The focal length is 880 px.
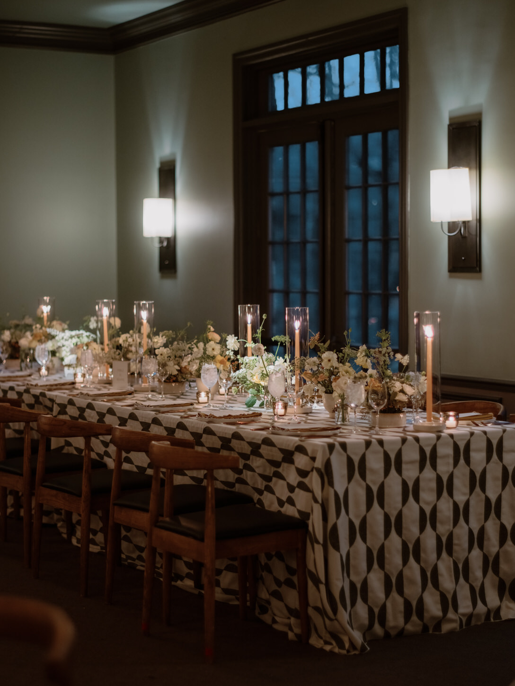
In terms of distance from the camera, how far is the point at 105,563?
428 centimetres

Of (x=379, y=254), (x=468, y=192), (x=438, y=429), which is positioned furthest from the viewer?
(x=379, y=254)

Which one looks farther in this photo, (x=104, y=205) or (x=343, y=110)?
(x=104, y=205)

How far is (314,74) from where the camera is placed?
6633 mm

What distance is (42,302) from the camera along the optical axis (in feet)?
21.3

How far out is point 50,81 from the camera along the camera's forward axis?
26.3 feet

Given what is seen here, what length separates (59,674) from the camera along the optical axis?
1353mm

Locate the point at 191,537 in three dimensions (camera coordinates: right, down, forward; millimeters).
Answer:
(-254, 747, 3377)

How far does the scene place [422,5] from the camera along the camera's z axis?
5602mm

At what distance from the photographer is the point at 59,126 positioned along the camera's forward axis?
8070mm

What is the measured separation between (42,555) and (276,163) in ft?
12.3

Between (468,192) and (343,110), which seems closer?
(468,192)

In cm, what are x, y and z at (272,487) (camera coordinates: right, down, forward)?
(7, 61, 373)

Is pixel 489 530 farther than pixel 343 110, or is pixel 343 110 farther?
pixel 343 110

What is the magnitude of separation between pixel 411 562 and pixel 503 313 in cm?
214

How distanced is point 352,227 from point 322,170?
0.55 meters

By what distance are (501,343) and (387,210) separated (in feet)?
4.67

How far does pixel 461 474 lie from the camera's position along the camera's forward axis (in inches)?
144

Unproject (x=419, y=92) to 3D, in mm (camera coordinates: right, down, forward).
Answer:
(1040, -1613, 5652)

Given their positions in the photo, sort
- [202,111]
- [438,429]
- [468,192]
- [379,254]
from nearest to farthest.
[438,429] → [468,192] → [379,254] → [202,111]

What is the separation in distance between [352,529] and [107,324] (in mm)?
2764

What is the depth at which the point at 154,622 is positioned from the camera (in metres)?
3.79

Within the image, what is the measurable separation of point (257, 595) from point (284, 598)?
0.71 feet
